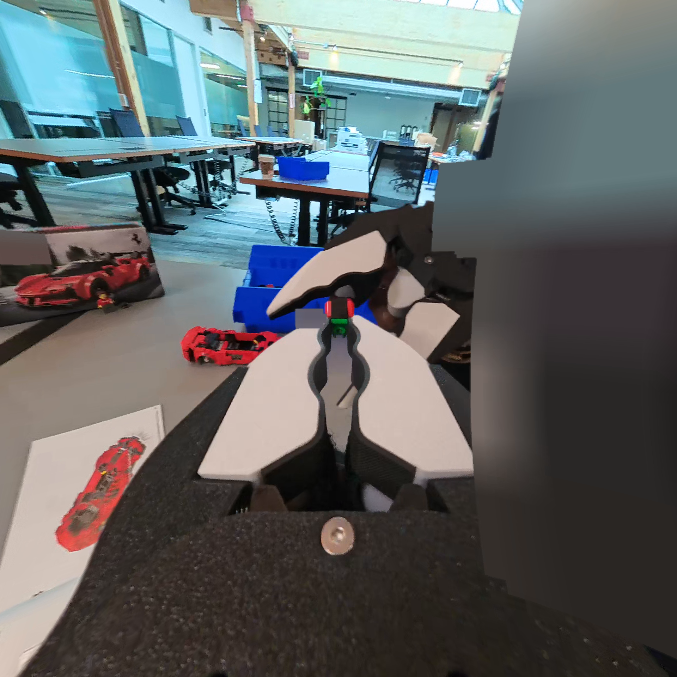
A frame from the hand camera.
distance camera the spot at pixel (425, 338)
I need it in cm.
17.2 cm.
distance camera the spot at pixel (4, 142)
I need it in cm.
192.6 cm.
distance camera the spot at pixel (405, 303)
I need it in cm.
20.8 cm.
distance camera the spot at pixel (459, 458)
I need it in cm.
6.6 cm.
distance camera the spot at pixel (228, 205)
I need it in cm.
416.8 cm.
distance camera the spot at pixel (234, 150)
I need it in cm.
393.6 cm.
